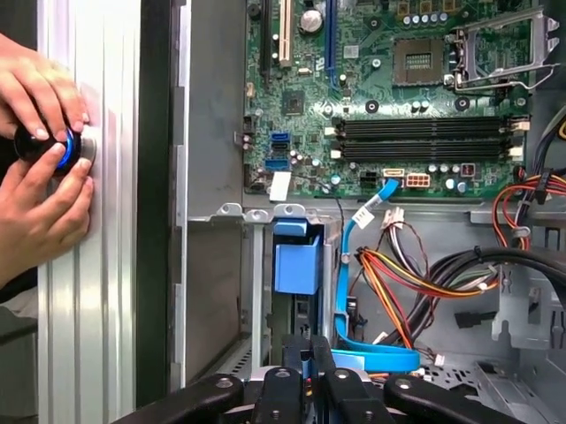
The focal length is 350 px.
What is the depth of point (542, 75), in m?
0.264
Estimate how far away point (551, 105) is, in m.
0.289
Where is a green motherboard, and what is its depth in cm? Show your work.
Pixel: (319, 124)
Edges: (246, 100), (527, 100)
Size in the image = 527 - 246 = 281 px
Physical size ~ 24.3 cm
Distance from the camera = focal length * physical size / size in the image = 350 * 24.3 / 281 = 30.3 cm
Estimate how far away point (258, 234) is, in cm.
19.6
